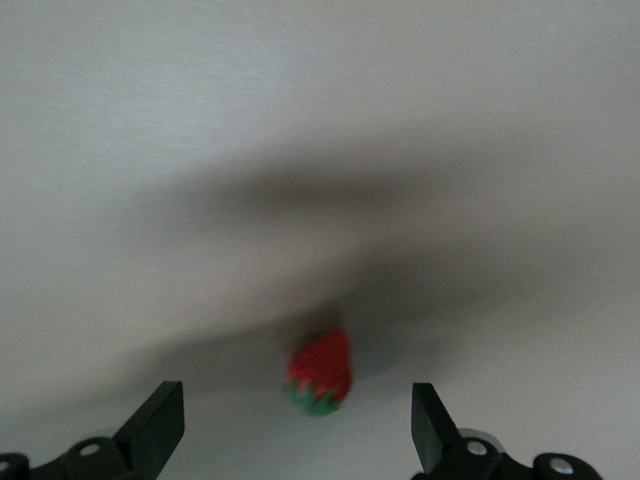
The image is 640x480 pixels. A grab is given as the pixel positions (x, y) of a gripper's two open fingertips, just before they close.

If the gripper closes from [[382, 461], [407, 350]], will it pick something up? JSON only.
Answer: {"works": false, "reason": "misses"}

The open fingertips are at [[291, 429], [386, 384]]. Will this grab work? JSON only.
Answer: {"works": false, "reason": "misses"}

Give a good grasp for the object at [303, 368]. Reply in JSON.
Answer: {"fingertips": [[263, 374], [370, 348]]}

